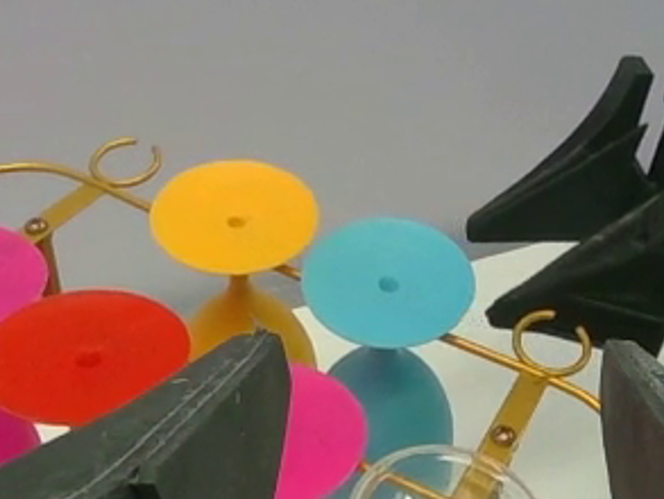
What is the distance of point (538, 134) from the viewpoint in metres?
0.94

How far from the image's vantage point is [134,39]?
2.255ft

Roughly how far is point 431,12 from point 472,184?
0.22 m

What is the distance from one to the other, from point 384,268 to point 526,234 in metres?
0.10

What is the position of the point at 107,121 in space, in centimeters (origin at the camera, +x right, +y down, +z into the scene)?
(-17.0, -9.9, 71.8)

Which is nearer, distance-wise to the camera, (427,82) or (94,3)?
(94,3)

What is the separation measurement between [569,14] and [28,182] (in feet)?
1.70

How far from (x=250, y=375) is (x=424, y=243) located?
0.28 meters

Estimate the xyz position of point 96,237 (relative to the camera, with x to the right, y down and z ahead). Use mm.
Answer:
(-194, -10, 782)

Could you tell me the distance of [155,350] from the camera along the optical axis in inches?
13.96

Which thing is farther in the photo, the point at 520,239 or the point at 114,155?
the point at 114,155

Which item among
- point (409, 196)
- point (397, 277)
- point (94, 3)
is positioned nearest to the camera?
point (397, 277)

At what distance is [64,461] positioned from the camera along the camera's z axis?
3.73 inches

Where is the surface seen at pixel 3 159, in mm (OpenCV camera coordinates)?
(-241, -67, 703)

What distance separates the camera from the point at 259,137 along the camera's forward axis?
31.03 inches

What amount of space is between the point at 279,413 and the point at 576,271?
0.26 meters

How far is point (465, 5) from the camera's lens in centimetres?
79.5

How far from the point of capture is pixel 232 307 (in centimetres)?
44.6

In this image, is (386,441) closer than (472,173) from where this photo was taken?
Yes

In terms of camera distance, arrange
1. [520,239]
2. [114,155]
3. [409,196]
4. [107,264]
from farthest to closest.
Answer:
[409,196]
[107,264]
[114,155]
[520,239]

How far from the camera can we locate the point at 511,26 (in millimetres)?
832

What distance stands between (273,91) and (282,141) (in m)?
0.05

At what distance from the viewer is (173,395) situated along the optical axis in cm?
11.5
